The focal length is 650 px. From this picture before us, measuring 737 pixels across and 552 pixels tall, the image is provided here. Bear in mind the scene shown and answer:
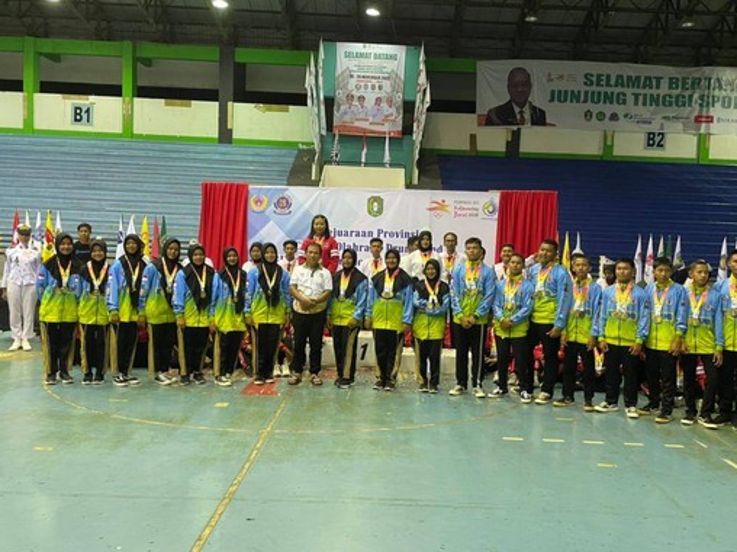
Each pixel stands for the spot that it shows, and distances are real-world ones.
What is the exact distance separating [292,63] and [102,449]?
18844mm

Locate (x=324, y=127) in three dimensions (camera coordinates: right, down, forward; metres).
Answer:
(-1.17, -3.94, 17.31)

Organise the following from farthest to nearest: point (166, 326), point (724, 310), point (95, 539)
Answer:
point (166, 326)
point (724, 310)
point (95, 539)

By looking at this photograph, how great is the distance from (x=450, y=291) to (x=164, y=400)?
308cm

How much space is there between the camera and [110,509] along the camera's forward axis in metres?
3.72

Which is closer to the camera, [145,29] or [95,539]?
[95,539]

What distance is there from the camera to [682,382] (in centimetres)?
681

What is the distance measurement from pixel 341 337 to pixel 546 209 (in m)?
4.08

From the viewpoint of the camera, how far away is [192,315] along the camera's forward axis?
697 cm

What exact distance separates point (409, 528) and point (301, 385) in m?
3.67

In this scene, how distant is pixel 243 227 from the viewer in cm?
943

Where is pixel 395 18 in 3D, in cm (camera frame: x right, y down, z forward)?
(85, -810, 2041)

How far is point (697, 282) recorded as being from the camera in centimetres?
598

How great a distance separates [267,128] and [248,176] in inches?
102

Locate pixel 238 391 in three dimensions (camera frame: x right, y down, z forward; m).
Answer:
(-1.33, 1.18, 6.75)

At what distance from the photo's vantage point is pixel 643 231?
18879 mm

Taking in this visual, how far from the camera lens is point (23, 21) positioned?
2163 cm

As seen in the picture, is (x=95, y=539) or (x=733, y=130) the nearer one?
(x=95, y=539)

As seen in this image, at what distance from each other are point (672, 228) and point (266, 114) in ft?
43.3

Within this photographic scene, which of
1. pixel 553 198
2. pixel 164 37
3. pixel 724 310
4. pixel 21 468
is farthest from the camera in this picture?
pixel 164 37

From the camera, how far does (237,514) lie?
3674mm

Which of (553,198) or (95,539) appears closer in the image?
(95,539)

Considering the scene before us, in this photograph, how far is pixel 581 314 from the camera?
648 centimetres
